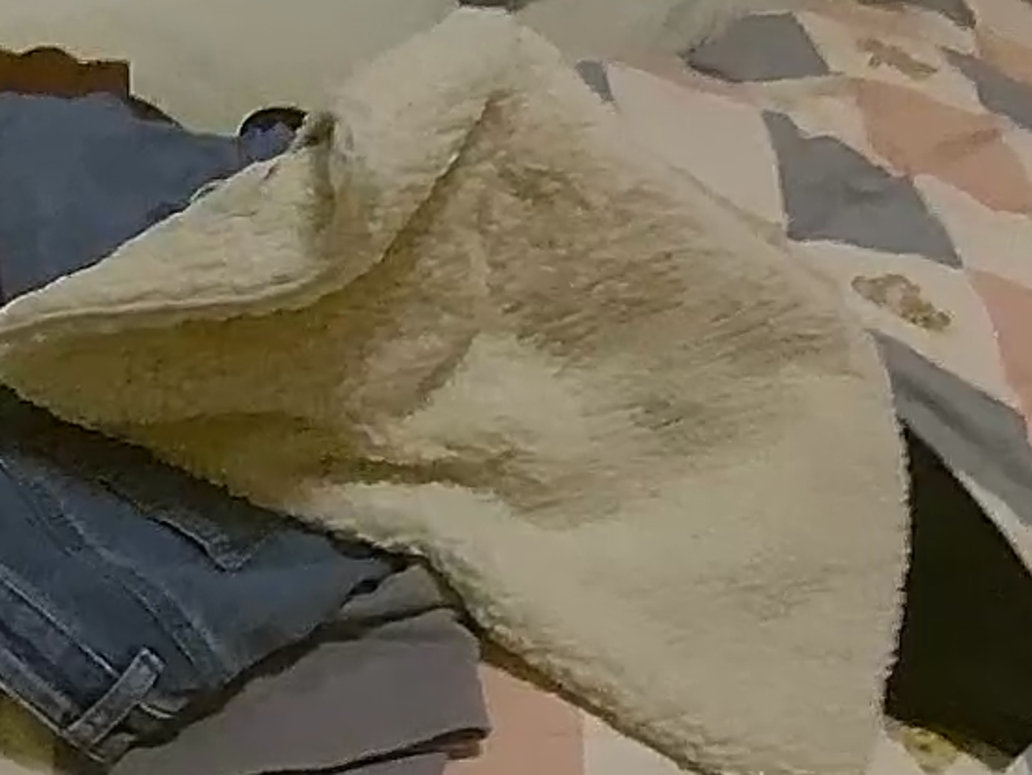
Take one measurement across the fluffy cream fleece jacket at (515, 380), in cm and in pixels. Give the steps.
Physical span ≈ 22.4 cm
Edge pixels: (416, 559), (647, 146)
Span in pixels = √((647 - 416)² + (559 - 146)²) = 473 px
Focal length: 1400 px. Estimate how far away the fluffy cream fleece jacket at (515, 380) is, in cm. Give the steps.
Distance = focal length × physical span / span in pixels = 1400 × 22.4 / 473 = 66.3 cm
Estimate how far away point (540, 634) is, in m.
0.629
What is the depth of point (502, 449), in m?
0.658
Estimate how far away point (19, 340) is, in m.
0.568
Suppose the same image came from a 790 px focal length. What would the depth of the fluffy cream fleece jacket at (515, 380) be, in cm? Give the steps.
Distance = focal length × physical span / span in pixels = 790 × 22.4 / 473 = 37.4 cm
